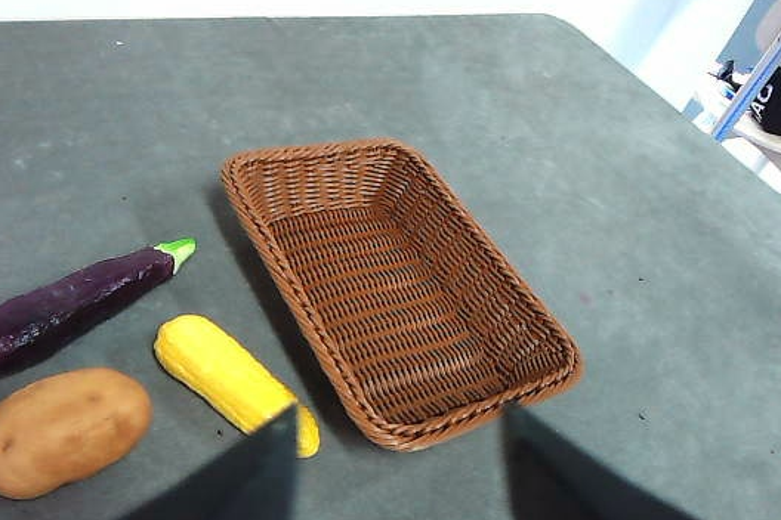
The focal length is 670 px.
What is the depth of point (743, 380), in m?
0.645
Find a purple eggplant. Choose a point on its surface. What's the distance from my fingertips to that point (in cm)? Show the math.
Where the fingertips would meet: at (401, 424), depth ≈ 13.3 cm
Purple eggplant: at (67, 305), depth ≈ 44.0 cm
Forward = object depth − fingertip depth = 44.0 − 13.3 = 30.7 cm
Right of the fingertips ≈ -21.8 cm
Down from the fingertips ≈ -1.7 cm
Straight-line distance = √(forward² + right² + down²) = √(30.7² + (-21.8)² + (-1.7)²) = 37.7 cm
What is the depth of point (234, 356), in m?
0.447
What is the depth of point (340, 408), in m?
0.489
